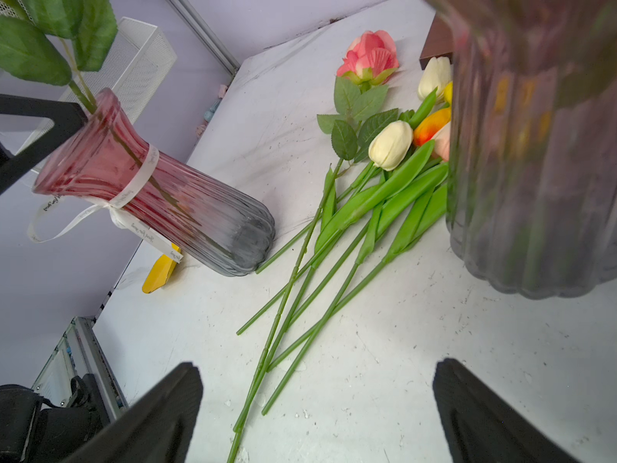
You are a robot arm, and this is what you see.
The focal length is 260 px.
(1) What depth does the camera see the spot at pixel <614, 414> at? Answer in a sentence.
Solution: The camera is 14.2 cm from the spot at pixel <614, 414>.
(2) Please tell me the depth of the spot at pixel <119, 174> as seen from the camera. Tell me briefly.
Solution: About 22.0 cm from the camera.
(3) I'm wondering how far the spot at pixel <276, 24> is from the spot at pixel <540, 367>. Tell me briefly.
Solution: Roughly 70.3 cm in a straight line.
